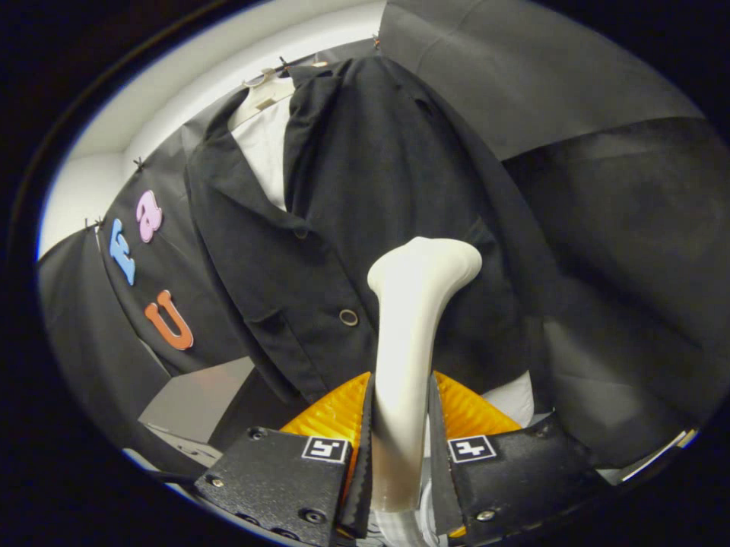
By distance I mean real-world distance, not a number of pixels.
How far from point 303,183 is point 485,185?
20.8cm

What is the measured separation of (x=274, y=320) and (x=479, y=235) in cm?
28.0

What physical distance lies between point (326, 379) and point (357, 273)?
0.583 ft

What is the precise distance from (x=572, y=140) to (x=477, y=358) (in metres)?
0.40

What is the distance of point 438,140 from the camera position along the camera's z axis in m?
0.23

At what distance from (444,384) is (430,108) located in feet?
1.05

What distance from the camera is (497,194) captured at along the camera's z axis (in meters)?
0.24

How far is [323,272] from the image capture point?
0.28 m

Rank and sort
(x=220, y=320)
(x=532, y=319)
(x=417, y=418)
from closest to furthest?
(x=417, y=418), (x=532, y=319), (x=220, y=320)

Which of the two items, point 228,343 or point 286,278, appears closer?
point 286,278

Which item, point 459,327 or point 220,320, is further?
point 220,320

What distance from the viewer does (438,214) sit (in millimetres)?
241

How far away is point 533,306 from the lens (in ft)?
0.86

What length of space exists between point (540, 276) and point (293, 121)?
1.233 ft

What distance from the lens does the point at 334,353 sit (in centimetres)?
29.5

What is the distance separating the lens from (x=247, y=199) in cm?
26.0

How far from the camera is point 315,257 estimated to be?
0.27 meters

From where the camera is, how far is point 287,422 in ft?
1.33

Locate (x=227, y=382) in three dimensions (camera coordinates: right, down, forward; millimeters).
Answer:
(-325, 274, 435)

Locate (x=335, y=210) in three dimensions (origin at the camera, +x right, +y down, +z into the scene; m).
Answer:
(-0.034, -0.079, 0.260)

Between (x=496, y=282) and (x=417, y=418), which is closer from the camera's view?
(x=417, y=418)

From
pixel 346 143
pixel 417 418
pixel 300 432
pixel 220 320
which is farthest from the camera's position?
pixel 220 320

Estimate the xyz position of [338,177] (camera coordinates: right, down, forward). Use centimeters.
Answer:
(-3.3, -12.1, 25.1)
